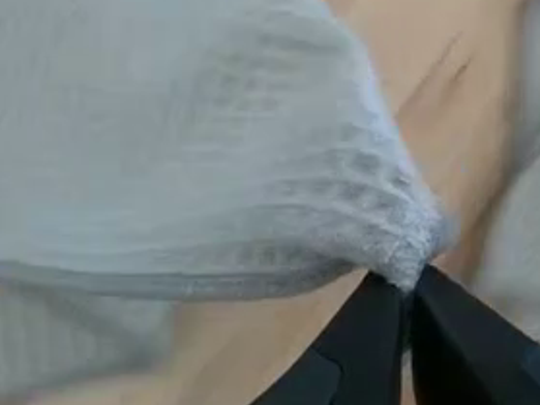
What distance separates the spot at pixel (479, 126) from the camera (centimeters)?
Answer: Approx. 25.6 centimeters
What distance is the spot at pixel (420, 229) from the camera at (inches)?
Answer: Approx. 4.0 inches
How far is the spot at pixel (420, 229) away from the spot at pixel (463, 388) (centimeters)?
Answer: Approx. 3.7 centimeters
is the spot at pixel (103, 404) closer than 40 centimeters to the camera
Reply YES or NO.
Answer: YES
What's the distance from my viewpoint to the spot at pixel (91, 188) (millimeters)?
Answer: Approx. 229 millimeters
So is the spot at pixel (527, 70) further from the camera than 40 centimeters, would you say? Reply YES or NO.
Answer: NO
